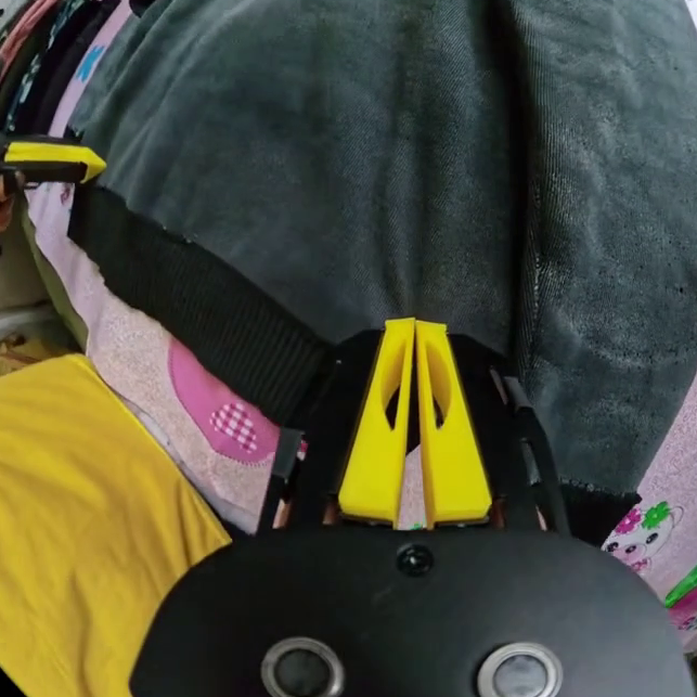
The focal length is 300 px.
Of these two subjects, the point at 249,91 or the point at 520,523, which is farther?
the point at 249,91

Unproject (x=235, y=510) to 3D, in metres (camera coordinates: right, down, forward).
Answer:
(-0.115, 0.157, 0.271)

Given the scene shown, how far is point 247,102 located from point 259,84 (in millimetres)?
16

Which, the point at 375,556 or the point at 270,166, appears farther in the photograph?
the point at 270,166

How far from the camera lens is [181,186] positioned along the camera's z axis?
212 millimetres

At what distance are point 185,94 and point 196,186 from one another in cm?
9.2

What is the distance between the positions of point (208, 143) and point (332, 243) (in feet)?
0.457

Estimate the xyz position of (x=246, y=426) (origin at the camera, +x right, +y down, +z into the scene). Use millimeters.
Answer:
(-84, 63, 241)

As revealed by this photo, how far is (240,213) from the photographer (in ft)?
0.657

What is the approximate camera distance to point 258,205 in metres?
0.195

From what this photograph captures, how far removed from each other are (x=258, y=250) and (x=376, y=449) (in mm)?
172

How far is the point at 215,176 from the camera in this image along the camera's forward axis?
0.200 metres

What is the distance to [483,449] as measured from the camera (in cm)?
6.8

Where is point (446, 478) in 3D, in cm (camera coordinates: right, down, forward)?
(2.1, 3.0, 6.4)

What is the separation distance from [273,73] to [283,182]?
90mm

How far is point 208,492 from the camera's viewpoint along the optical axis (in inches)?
10.81

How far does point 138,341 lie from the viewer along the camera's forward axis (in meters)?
0.258

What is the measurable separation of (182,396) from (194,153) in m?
0.202

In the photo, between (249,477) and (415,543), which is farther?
(249,477)

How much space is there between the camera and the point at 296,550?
0.050m

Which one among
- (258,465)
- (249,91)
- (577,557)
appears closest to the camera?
(577,557)

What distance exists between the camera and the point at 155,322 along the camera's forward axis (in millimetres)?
248

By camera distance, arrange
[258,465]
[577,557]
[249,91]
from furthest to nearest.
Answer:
1. [258,465]
2. [249,91]
3. [577,557]
